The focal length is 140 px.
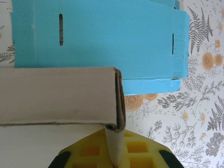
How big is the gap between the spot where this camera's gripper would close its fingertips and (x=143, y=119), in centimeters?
16.4

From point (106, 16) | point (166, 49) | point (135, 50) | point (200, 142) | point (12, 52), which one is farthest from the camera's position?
point (200, 142)

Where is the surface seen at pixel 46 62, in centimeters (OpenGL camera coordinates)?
(-8.1, 2.6, -16.4)

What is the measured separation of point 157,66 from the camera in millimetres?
236

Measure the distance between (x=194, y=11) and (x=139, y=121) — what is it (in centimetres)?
26.6

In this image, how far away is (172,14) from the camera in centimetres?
24.6

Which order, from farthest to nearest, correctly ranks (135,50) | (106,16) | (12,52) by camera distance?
(135,50) → (106,16) → (12,52)

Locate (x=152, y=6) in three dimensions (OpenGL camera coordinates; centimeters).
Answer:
(6.6, 12.9, -22.7)

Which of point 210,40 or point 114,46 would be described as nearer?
point 114,46

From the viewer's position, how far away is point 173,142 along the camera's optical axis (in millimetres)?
277

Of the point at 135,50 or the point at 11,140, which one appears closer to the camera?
the point at 11,140

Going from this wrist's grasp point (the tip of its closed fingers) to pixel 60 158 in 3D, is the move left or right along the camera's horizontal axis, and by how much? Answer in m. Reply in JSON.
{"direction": "left", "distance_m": 0.024}

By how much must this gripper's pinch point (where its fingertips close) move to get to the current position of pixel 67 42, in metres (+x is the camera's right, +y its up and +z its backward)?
(-0.059, 0.088, -0.080)

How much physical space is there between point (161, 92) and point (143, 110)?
4.6 cm

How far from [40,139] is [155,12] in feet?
0.857

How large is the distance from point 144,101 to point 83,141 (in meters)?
0.188

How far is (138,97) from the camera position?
0.242 m

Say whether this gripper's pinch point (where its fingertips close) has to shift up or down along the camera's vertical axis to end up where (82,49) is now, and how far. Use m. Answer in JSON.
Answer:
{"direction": "up", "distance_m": 0.082}

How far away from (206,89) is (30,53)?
0.354 metres

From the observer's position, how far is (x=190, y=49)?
290 millimetres

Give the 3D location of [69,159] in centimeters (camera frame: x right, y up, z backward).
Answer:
(-1.9, -3.2, -5.8)

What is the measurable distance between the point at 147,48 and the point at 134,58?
3.1 cm

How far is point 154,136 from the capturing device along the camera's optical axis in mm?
257

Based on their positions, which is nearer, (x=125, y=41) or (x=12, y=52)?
(x=12, y=52)

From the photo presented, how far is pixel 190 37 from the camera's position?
0.290 meters

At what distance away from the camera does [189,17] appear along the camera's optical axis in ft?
0.921

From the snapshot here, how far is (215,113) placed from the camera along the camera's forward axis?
330 mm
